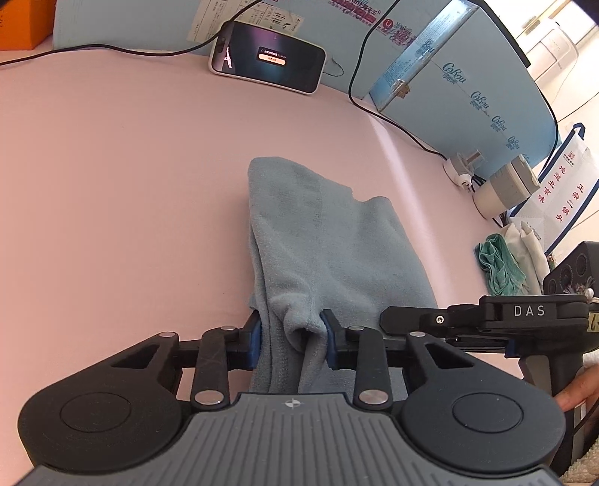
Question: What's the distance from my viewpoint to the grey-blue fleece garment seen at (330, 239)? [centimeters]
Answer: That's 18.5 cm.

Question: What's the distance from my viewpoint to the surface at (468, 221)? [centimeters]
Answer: That's 42.1 cm.

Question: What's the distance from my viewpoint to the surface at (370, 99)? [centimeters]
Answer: That's 44.5 cm.

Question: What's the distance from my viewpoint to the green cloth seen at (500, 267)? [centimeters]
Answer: That's 34.5 cm.

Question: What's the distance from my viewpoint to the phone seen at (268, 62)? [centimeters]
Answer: That's 28.7 cm.

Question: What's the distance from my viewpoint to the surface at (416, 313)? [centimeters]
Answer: That's 15.1 cm.

